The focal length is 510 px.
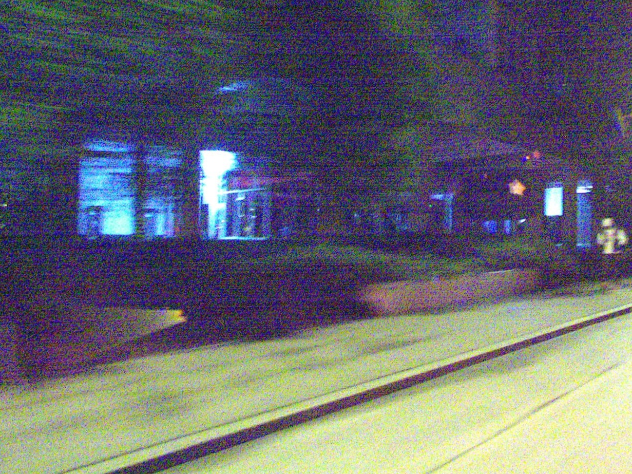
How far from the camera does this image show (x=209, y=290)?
7.50 metres

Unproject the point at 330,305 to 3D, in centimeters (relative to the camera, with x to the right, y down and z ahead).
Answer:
(25, 108, 838)

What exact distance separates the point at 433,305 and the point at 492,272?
2.47 meters

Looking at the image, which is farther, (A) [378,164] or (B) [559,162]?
(B) [559,162]

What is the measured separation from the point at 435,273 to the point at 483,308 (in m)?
1.23

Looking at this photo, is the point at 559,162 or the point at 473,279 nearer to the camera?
the point at 473,279

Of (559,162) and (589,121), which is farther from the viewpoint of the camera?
(559,162)

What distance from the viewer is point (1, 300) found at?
5.66 metres

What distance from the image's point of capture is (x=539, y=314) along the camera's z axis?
8603 millimetres

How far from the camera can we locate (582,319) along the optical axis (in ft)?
27.3

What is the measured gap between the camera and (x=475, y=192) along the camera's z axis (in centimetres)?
1720

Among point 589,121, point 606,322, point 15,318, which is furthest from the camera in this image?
point 589,121

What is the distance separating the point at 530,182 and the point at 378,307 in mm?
8914

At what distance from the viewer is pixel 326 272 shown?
8.63m

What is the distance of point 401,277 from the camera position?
9.17 metres

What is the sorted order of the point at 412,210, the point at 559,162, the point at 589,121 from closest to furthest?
the point at 412,210 → the point at 589,121 → the point at 559,162

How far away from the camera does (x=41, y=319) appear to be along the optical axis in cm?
629

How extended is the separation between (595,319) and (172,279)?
699 centimetres

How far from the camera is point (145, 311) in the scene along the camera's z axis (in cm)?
699

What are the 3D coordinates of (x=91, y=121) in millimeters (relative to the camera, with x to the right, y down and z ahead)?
(-2399, -1190, 5613)

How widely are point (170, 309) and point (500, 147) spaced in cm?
2223

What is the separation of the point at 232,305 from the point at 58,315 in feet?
7.34

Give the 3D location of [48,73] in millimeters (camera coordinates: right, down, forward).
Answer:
(-2503, -1476, 4920)
